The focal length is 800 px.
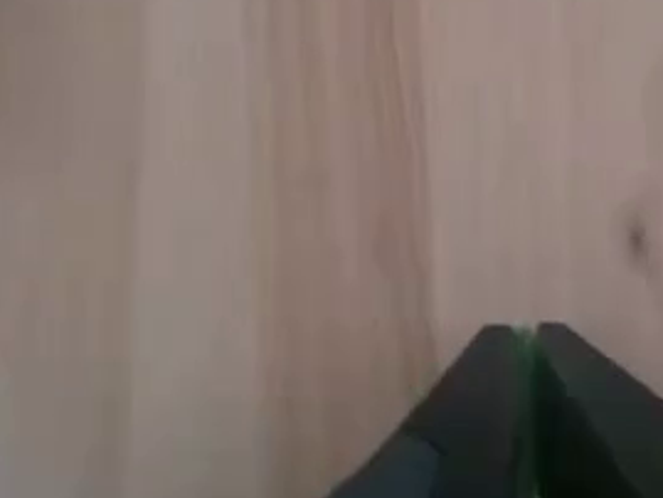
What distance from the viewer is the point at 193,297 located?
106mm

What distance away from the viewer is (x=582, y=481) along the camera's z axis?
0.263 ft

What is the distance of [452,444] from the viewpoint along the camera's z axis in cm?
7.3

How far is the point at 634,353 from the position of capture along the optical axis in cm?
9.0

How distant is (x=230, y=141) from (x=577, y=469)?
61 mm

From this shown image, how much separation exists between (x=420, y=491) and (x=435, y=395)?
0.074 ft

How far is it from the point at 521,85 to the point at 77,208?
0.061 m

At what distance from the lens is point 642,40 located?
3.90 inches

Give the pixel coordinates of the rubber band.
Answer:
(523, 356)

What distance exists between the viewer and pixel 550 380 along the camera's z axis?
0.289 feet

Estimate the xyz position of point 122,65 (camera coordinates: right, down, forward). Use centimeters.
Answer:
(-2.9, -2.6, 11.6)

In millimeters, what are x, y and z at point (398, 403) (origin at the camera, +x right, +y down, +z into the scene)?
(8, 18, 96)

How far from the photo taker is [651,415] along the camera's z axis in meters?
0.079

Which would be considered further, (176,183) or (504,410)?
(176,183)

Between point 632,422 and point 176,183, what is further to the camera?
point 176,183

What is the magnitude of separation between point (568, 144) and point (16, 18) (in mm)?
81

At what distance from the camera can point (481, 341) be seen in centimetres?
9.5
